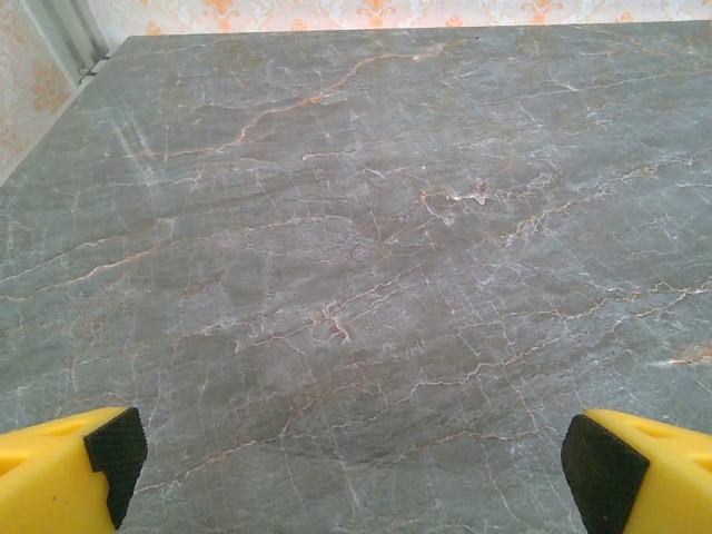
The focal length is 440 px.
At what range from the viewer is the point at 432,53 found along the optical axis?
13.81 inches

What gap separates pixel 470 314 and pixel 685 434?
122 millimetres

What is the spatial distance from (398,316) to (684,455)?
0.442 feet

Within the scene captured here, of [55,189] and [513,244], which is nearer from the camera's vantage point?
[513,244]

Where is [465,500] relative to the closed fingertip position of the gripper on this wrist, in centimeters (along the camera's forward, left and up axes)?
(5.8, -3.9, -4.6)

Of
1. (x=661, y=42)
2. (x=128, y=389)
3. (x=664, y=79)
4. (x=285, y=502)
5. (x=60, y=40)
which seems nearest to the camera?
(x=285, y=502)

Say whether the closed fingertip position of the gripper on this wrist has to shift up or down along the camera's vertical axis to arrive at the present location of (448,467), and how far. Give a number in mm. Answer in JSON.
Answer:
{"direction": "down", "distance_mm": 38}

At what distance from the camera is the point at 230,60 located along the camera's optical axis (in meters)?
0.366

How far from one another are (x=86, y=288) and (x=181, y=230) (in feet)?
0.183

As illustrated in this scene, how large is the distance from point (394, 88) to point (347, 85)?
1.40 inches

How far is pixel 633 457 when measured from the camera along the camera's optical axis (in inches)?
2.88

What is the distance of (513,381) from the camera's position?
17.7cm

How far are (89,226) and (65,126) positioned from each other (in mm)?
121

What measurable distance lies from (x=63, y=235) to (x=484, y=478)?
24.9 cm

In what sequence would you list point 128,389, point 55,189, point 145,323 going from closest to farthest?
1. point 128,389
2. point 145,323
3. point 55,189

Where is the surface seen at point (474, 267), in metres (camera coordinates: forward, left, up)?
(0.215, -0.061, 0.000)

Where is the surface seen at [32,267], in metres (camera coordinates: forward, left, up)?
(0.233, 0.171, 0.000)

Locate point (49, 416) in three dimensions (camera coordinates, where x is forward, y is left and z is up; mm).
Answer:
(180, 125, -62)

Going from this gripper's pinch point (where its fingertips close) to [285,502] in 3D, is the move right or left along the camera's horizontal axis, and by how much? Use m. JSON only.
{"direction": "left", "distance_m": 0.024}

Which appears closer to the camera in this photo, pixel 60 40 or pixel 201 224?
pixel 201 224

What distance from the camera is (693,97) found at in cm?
29.2

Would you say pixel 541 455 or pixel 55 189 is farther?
pixel 55 189

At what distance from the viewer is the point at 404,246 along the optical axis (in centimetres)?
22.6

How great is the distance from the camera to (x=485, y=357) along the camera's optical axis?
18.5 centimetres

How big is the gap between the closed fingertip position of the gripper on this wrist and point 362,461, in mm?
78

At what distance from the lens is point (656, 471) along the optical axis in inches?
2.68

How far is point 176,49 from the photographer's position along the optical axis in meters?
0.386
